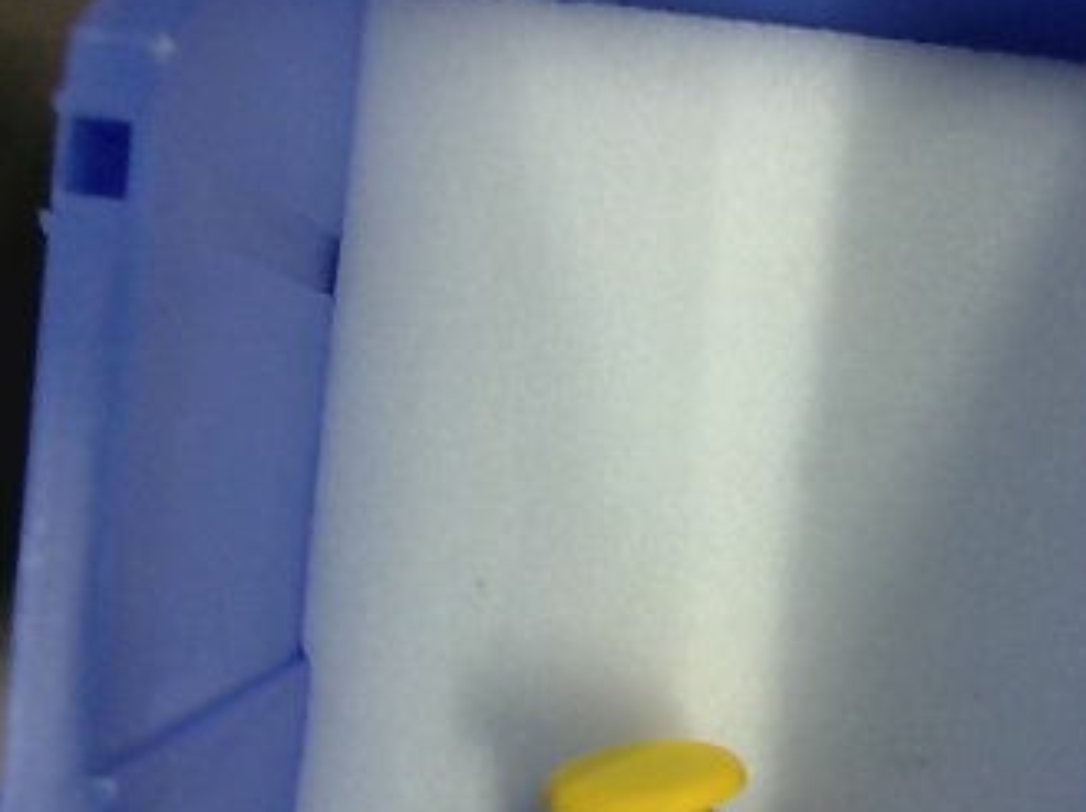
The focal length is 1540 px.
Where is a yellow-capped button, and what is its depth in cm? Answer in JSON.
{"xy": [638, 793], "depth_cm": 28.3}
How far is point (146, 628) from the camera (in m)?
0.218
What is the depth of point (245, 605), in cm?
26.6
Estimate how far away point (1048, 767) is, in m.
0.310
